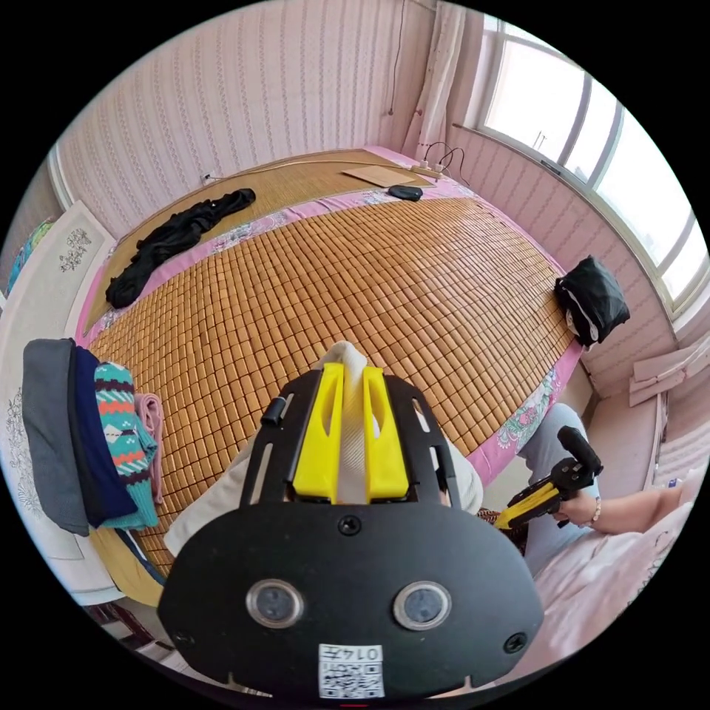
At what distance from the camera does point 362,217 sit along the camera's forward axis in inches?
24.81

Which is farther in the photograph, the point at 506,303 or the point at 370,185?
the point at 370,185

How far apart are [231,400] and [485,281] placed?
743mm

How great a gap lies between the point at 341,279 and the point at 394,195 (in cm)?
59.6

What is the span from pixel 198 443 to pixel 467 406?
1.817ft

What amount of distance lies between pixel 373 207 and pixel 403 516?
88.9 centimetres

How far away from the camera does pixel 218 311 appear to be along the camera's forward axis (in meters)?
0.444

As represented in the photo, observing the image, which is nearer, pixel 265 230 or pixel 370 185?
pixel 265 230

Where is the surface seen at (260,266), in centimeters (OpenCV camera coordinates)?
(-27.4, -26.8, 51.5)

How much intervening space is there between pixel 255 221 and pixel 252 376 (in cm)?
62.7

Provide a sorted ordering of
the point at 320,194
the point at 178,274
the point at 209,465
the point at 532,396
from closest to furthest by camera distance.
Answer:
the point at 209,465 < the point at 532,396 < the point at 178,274 < the point at 320,194

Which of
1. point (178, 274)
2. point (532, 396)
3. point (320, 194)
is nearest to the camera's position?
point (532, 396)

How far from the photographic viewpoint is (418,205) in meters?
0.703

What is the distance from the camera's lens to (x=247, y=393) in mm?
374

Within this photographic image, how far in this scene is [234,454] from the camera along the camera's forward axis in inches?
12.70

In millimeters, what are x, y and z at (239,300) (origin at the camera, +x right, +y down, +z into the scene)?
(-300, -155, 464)

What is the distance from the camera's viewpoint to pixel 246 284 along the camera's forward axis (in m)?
0.487

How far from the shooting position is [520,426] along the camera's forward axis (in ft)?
1.244

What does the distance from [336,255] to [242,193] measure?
0.655 m

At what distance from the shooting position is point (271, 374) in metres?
0.395

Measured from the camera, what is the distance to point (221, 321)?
0.434m

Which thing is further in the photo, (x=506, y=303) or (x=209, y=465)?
(x=506, y=303)

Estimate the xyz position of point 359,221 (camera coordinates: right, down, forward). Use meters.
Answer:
(0.004, -0.480, 0.619)
